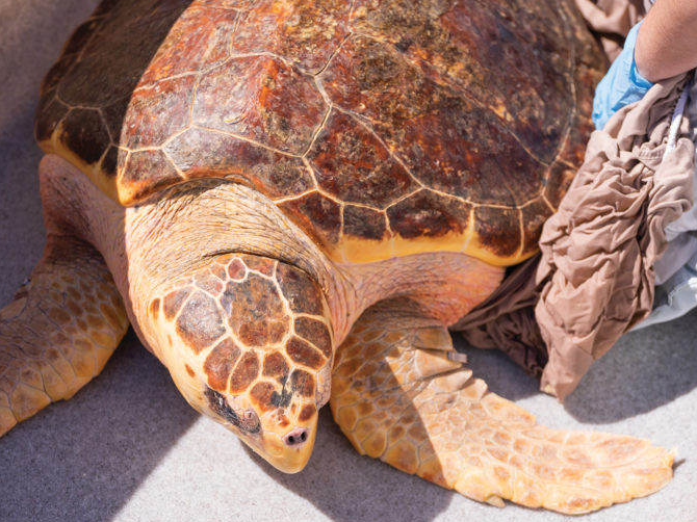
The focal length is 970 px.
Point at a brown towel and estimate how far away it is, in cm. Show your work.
Position in the image: (595, 248)
Edge pixels: (527, 366), (685, 76)
Span in pixels = sqrt((685 - 527)^2 + (366 - 76)^2) = 330 px
True span: about 30.8 cm
Distance = focal length * true span / span in pixels = 970 * 30.8 / 330 = 90.5 cm
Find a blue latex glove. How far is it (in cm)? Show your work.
Position in the image: (619, 83)
Edge pixels: (600, 128), (642, 21)
Span in pixels = sqrt((642 - 600)^2 + (128 - 21)^2) = 115 px
True span: about 11.0 cm
Distance = focal length * true span / span in pixels = 970 * 11.0 / 115 = 92.8 cm
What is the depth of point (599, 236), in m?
0.894
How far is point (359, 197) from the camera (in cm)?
89.2
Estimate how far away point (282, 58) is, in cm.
89.7
